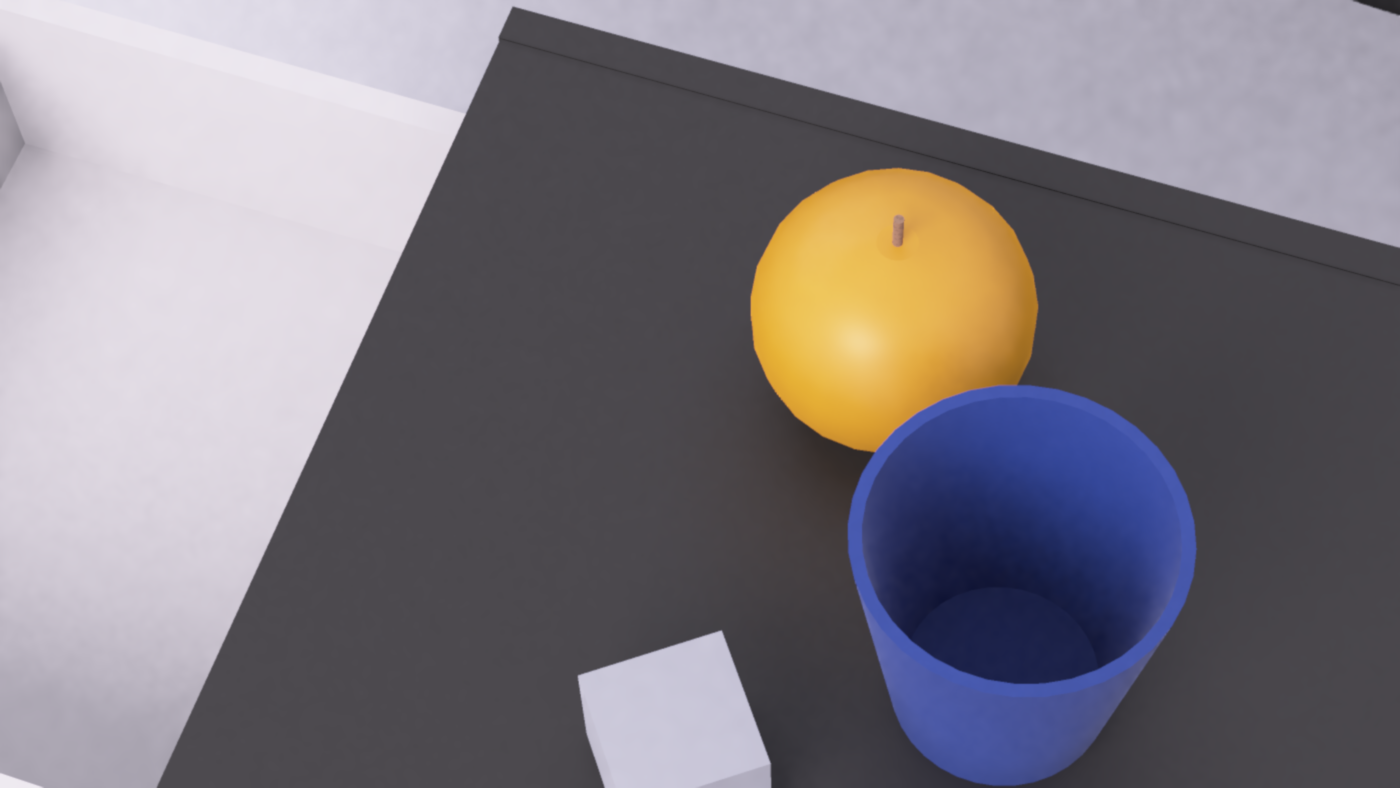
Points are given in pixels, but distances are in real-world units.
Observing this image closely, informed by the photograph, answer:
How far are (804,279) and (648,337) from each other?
2.81 inches

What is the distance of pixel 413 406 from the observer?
0.768 meters

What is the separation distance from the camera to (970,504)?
0.706 m

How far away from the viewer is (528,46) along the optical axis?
0.820 m

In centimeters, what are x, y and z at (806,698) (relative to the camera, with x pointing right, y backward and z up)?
(2.5, -72.7, -7.2)

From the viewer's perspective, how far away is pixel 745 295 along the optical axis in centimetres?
78.1

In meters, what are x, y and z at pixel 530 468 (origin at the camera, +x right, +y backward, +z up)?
(-0.042, -0.759, -0.018)

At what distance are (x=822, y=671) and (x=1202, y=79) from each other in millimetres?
540

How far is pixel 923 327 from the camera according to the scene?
2.322 ft

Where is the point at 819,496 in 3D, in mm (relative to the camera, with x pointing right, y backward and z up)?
(29, -753, -25)

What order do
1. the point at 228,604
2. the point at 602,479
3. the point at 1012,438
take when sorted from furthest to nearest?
the point at 228,604 → the point at 602,479 → the point at 1012,438

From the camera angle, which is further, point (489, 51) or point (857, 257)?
point (489, 51)

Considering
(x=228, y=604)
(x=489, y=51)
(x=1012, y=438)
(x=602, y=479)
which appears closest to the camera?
(x=1012, y=438)

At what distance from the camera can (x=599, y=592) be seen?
74.2 centimetres

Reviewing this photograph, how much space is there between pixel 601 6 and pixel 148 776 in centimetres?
48.8

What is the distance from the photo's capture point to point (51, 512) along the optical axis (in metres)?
0.873

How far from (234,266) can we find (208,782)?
230mm

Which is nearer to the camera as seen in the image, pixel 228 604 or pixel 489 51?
pixel 228 604

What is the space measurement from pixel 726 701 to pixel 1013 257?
12.7 centimetres

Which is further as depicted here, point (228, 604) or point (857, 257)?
point (228, 604)

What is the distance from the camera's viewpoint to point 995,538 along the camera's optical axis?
0.719 metres

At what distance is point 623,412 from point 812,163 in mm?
88

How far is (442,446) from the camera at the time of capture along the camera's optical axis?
0.762 meters
